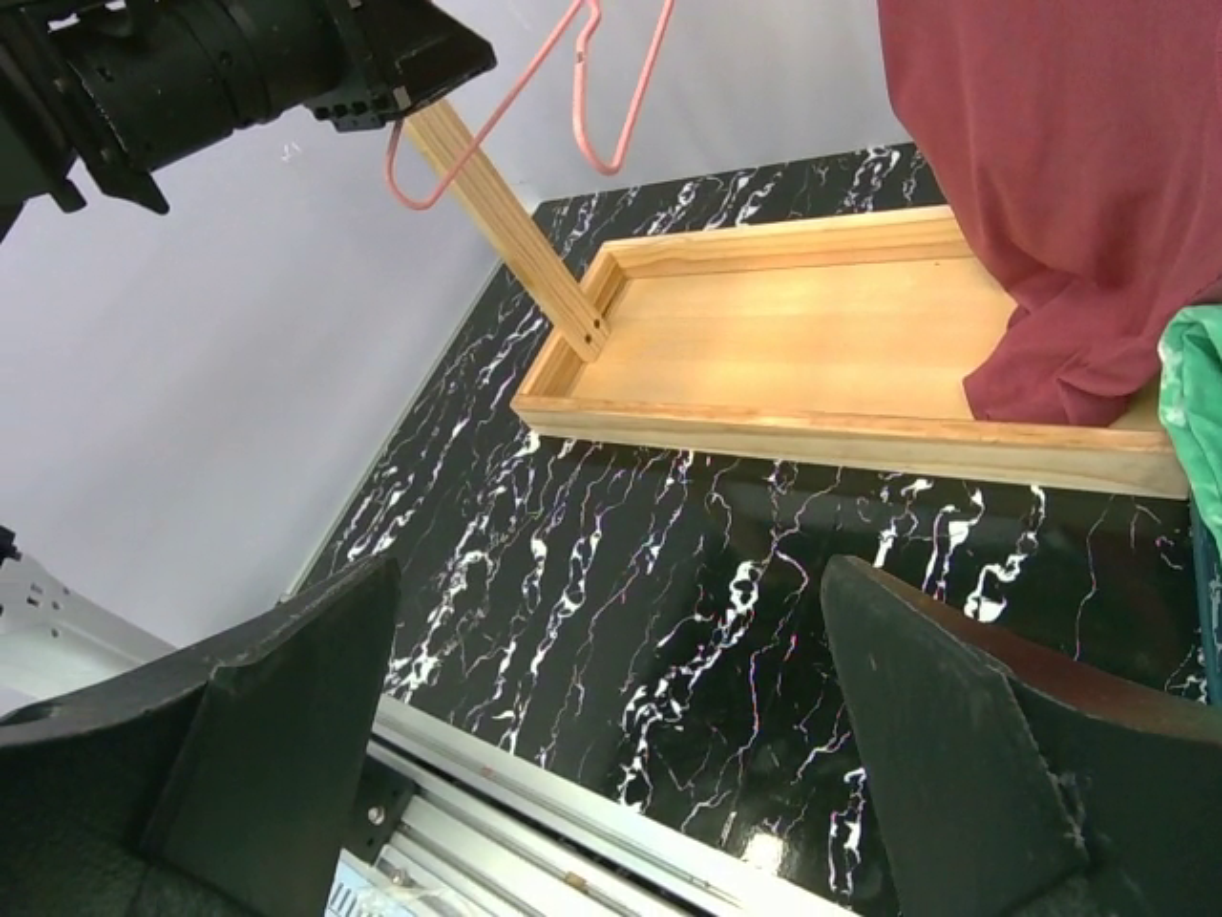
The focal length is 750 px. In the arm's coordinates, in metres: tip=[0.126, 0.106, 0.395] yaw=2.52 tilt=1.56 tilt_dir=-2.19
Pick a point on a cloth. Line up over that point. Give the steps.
Cloth: at (1062, 119)
Spot straight below the gripper: (946, 888)
Offset right in the picture ~ 0.184 m
Offset up in the picture ~ 0.317 m
Picture right, in the arm's axes = (cos(yaw), sin(yaw)) = (cos(2.52), sin(2.52)) = (-0.813, 0.582)
Picture up, in the arm's axes = (-sin(yaw), cos(yaw)) = (-0.582, -0.813)
Move = offset right * picture right + offset up * picture up = 0.184 * (-0.813, 0.582) + 0.317 * (-0.582, -0.813) = (-0.334, -0.151) m
Target = tip + move = (0.126, 0.106) + (-0.334, -0.151) = (-0.208, -0.045) m
Distance to move = sqrt((-0.334)**2 + (-0.151)**2) = 0.367 m
Lined up before moving (within 0.02 m)? 0.367 >= 0.02, so no
